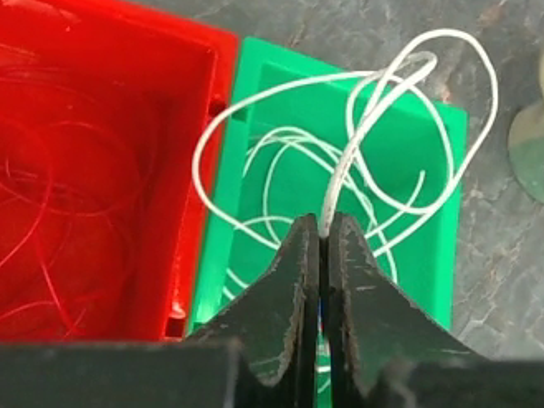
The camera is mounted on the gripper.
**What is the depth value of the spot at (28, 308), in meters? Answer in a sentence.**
The spot at (28, 308) lies at roughly 0.304 m from the camera.

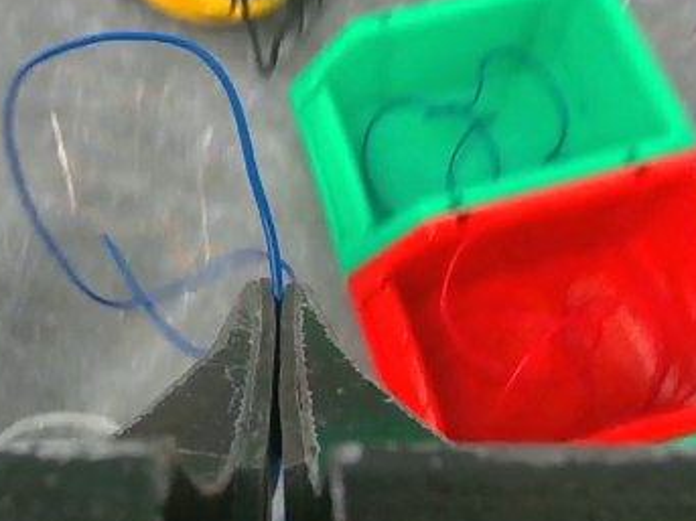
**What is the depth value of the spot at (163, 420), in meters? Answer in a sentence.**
The spot at (163, 420) lies at roughly 0.085 m from the camera.

